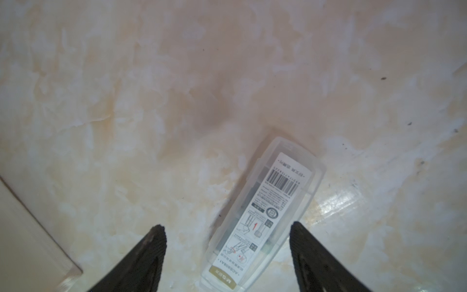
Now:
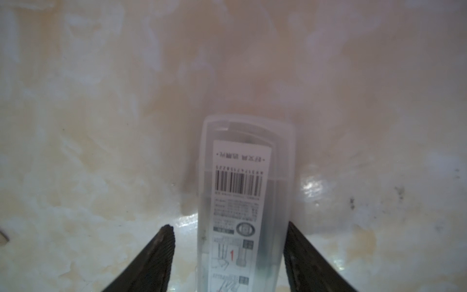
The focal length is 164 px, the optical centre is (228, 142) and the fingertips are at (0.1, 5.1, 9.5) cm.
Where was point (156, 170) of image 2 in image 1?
[171, 192]
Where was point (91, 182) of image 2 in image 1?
[133, 211]
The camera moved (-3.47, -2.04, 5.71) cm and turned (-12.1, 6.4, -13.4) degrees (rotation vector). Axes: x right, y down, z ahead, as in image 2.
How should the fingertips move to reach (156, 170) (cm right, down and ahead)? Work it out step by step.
Match in image 1: (171, 192)
Lens distortion: small, but non-square pixels can throw off triangulation
Depth by eye: about 10.2 cm
Right of the camera = (x - centre x) * depth / focal length = (156 - 228) * 10.2 / 164 = -4.5 cm
Down from the camera = (y - centre y) * depth / focal length = (170 - 142) * 10.2 / 164 = 1.7 cm
Offset = (right, down, depth) - fingertips = (-4.5, 1.7, 10.2) - (0.1, 5.1, 9.5) = (-4.6, -3.4, 0.7) cm
Would the fingertips close on that exact spot? no
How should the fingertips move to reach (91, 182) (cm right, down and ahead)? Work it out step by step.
Match in image 1: (133, 211)
Lens distortion: small, but non-square pixels can throw off triangulation
Depth by eye: about 11.1 cm
Right of the camera = (x - centre x) * depth / focal length = (91 - 228) * 11.1 / 164 = -9.3 cm
Down from the camera = (y - centre y) * depth / focal length = (182 - 142) * 11.1 / 164 = 2.7 cm
Offset = (right, down, depth) - fingertips = (-9.3, 2.7, 11.1) - (0.1, 5.1, 9.5) = (-9.4, -2.4, 1.6) cm
Would the fingertips close on that exact spot? no
